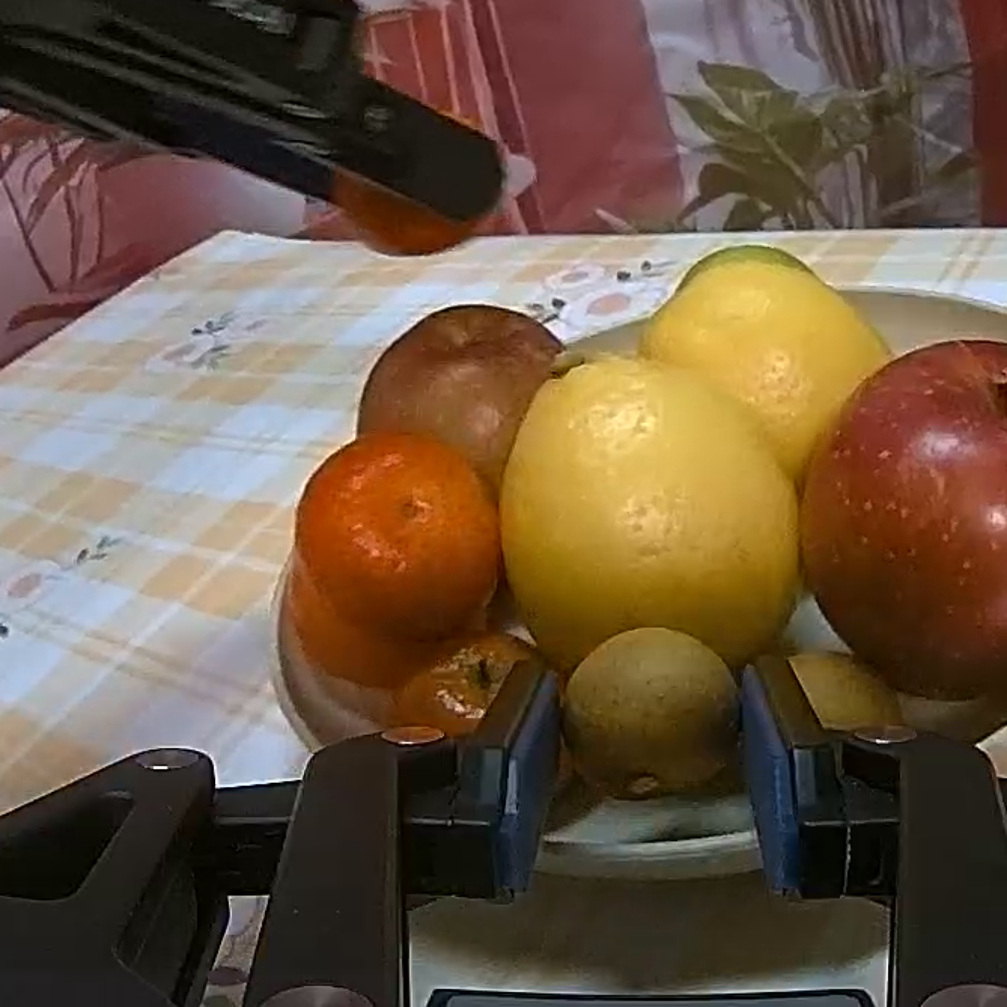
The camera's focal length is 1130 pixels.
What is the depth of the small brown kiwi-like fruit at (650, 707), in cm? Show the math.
Physical size ≈ 2.3 cm
Opposite edges: (648, 628), (653, 798)
Apparent size = √((653 - 648)² + (798 - 628)²) = 170 px
Distance from the camera = focal length · physical size / apparent size = 1130 · 2.3 / 170 = 15.3 cm
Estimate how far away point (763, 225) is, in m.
0.886
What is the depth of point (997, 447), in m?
0.172
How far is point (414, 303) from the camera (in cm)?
46.8
